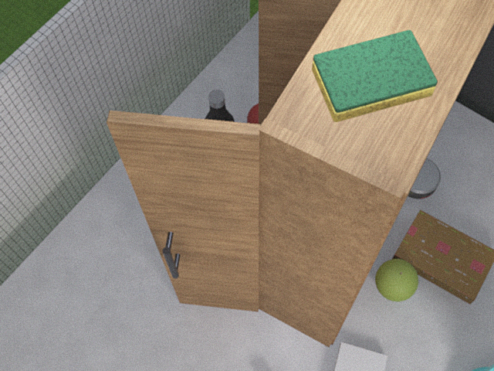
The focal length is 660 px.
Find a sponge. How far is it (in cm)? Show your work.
Position in the image: (373, 75)
Opposite edges: (320, 89), (427, 60)
Size in pixels = √((427 − 320)² + (89 − 60)²) = 111 px
Actual size ≈ 10.9 cm
Depth = focal length × actual size ÷ size in pixels = 660 × 10.9 ÷ 111 = 64.8 cm
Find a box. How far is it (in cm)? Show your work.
Position in the image: (446, 256)
Opposite edges: (406, 234), (485, 278)
Size in pixels = √((485 − 406)² + (278 − 234)²) = 90 px
Actual size ≈ 16.7 cm
Depth = focal length × actual size ÷ size in pixels = 660 × 16.7 ÷ 90 = 122.5 cm
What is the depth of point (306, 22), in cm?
94.2
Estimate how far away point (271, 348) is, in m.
1.233
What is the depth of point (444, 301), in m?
1.266
